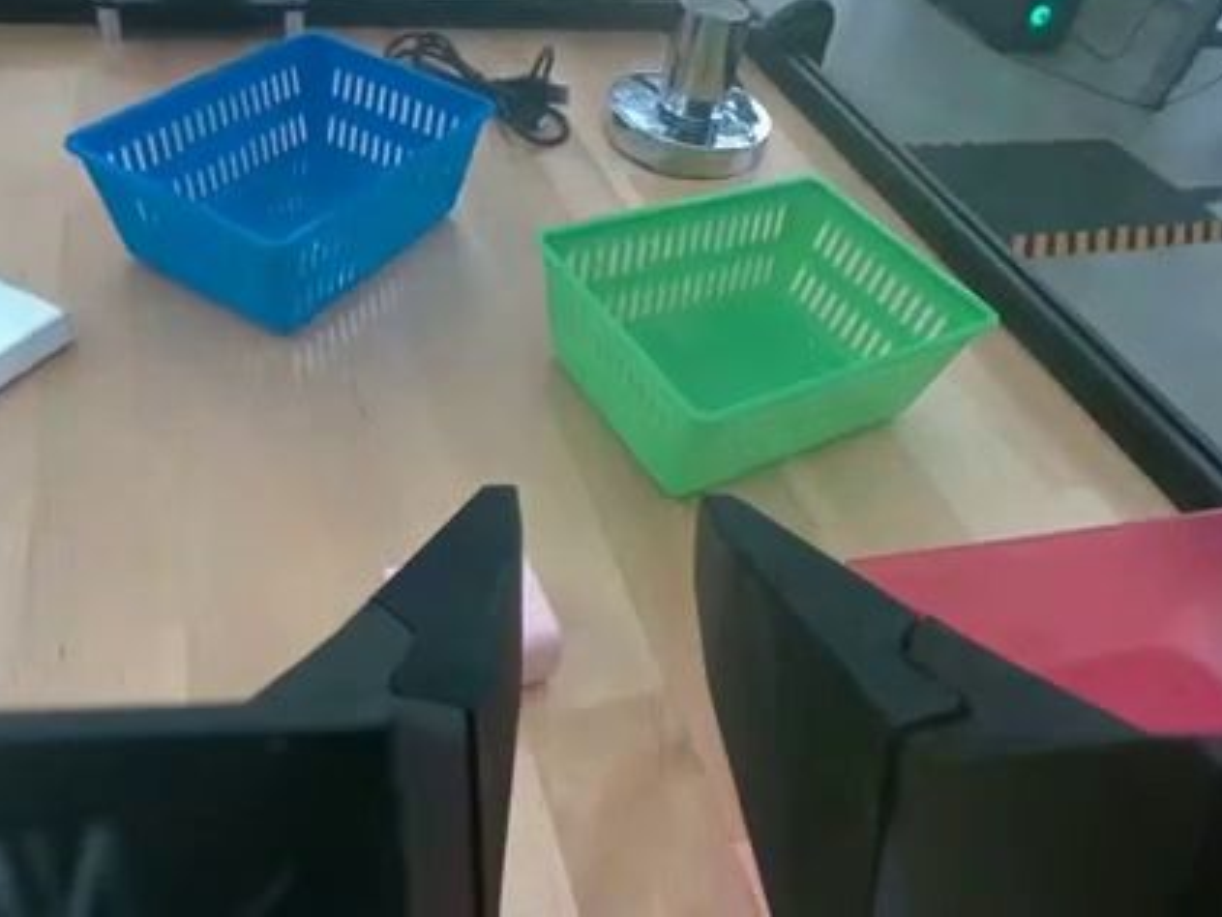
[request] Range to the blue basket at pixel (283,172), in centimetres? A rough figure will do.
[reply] 47 centimetres.
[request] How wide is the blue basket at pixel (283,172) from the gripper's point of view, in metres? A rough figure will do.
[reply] 0.16 metres.
